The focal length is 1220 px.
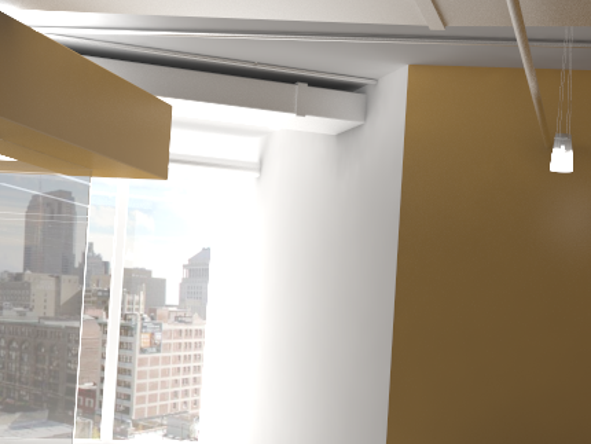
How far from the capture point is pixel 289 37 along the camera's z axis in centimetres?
1062

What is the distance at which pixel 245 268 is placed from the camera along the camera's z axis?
17021 millimetres

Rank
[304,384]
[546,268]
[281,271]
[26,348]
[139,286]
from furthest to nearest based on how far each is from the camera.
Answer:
[139,286]
[281,271]
[304,384]
[546,268]
[26,348]

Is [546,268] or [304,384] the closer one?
[546,268]

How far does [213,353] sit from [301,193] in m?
4.71

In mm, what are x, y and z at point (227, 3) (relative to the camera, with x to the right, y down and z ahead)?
(-421, -1386, 7955)

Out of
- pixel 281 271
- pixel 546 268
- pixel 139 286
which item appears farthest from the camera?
pixel 139 286

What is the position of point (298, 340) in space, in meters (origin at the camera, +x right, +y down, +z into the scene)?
(0.04, 1.38, 14.22)

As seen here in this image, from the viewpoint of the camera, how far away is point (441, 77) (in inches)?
449

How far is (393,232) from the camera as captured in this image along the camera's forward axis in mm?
11478

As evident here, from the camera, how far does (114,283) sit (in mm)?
18631

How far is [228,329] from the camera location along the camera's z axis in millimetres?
17689

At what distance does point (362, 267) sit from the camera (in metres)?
12.3

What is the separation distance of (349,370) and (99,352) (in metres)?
7.08

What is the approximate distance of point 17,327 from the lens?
9.95 meters

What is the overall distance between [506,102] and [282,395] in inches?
204

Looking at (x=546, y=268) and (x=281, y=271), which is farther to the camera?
(x=281, y=271)

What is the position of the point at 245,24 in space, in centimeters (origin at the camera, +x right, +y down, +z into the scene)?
(-41, -166, 1046)

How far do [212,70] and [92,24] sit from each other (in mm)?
1845

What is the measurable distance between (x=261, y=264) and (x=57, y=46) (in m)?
7.20

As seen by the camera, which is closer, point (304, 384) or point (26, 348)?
point (26, 348)

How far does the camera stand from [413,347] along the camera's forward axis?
36.8 ft

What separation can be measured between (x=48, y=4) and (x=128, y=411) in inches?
435
